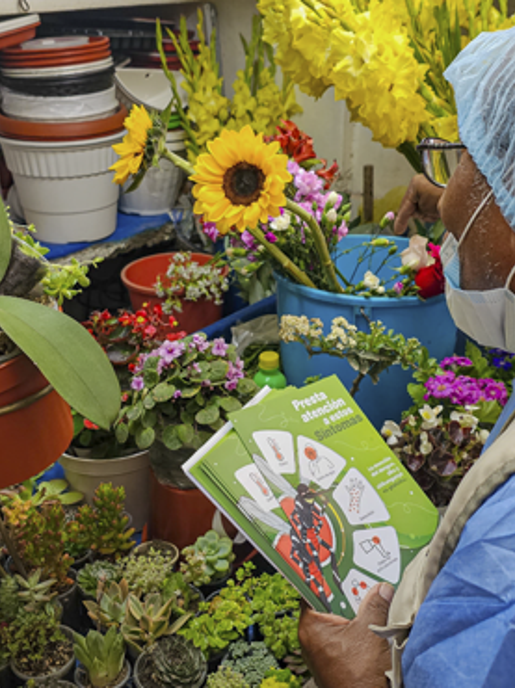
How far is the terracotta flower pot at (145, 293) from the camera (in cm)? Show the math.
Edge pixels: (124, 285), (226, 285)
Physical size ≈ 28.6 cm
Size in pixels = 226 - 124 = 102 px
Focal length ≈ 690 px
Depth = focal length · physical size / size in pixels = 690 · 28.6 / 102 = 193.5 cm
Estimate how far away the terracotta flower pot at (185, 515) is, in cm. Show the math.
Edge pixels: (151, 505), (212, 526)
Physical size ≈ 11.3 cm
Size in pixels = √((212 - 151)² + (526 - 505)²) = 65 px
Depth = focal length · physical size / size in pixels = 690 · 11.3 / 65 = 120.0 cm
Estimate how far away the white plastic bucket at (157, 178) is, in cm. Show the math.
Edge pixels: (183, 134), (119, 209)
Physical size ≈ 30.2 cm
Size in pixels = √((183 - 119)² + (209 - 134)²) = 99 px
Depth = focal length · physical size / size in pixels = 690 · 30.2 / 99 = 210.5 cm
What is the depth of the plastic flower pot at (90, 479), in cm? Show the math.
Edge pixels: (58, 460), (149, 460)
Physical size ≈ 17.0 cm
Size in pixels = 149 - 58 = 91 px
Depth = focal length · physical size / size in pixels = 690 · 17.0 / 91 = 128.9 cm
